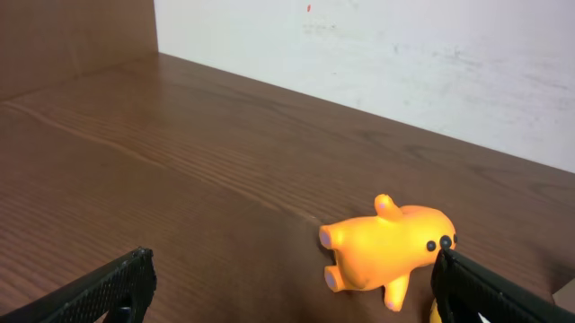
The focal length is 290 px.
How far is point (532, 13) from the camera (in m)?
0.443
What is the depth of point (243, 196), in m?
0.354
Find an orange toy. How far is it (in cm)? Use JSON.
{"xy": [386, 243], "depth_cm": 24.5}
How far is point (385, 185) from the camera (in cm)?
41.7
